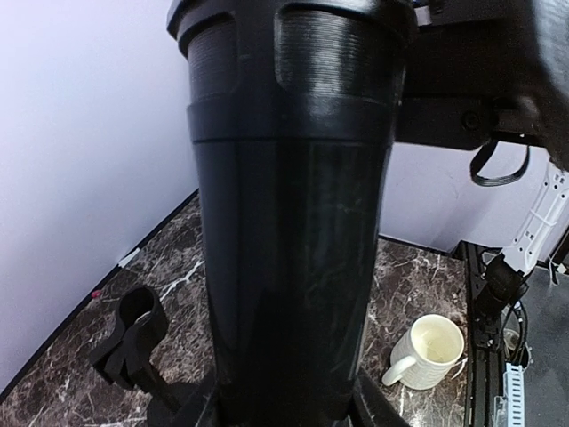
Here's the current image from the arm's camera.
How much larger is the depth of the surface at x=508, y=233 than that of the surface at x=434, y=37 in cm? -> 54.5
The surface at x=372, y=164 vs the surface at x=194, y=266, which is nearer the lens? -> surface at x=372, y=164
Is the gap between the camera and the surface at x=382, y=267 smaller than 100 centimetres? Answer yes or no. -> yes
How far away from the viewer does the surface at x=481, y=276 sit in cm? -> 57.4
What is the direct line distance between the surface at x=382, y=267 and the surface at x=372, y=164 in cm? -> 60.8
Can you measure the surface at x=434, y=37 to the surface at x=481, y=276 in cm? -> 67.4
